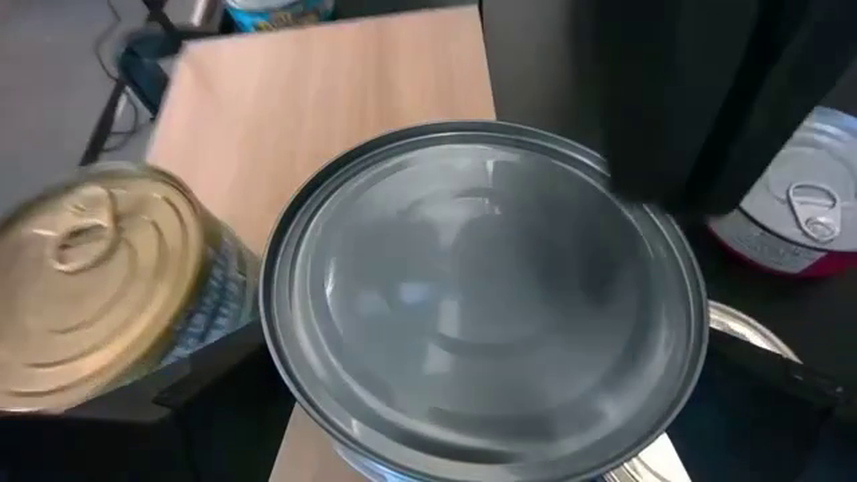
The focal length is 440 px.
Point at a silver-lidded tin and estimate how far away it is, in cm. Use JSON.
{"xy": [485, 295], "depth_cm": 8.6}
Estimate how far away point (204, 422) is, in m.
0.064
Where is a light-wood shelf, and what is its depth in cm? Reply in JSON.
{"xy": [335, 109], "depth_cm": 24.9}
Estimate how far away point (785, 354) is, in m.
0.164
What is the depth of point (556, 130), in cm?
28.2
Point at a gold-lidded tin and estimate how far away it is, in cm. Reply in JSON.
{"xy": [93, 289], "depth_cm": 12.3}
